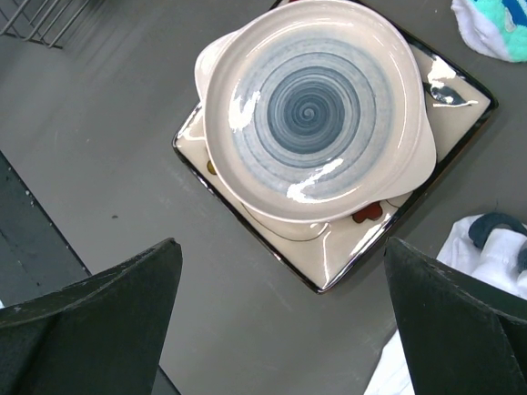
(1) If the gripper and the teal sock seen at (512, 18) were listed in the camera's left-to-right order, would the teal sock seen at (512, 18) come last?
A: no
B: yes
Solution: B
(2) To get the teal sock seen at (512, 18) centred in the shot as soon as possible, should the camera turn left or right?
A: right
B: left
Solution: A
